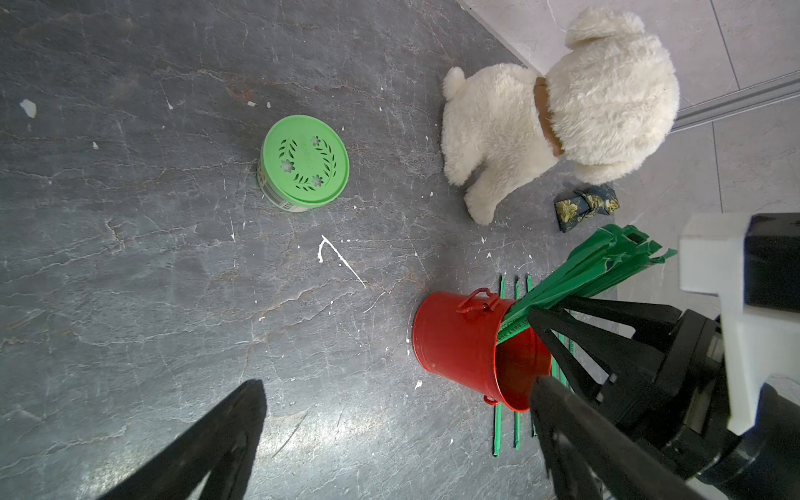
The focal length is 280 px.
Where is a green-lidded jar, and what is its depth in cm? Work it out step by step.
Position in the image: (304, 165)
Endpoints: (259, 163), (348, 163)
Span in the image = 348 - 259 = 89 px
True span ≈ 6.8 cm
Depth = focal length · true span / span in the image = 280 · 6.8 / 89 = 21.4 cm
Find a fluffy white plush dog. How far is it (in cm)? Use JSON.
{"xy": [598, 111], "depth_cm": 26.4}
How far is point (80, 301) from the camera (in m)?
0.18
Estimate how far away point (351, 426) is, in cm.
27.4
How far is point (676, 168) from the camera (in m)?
0.69
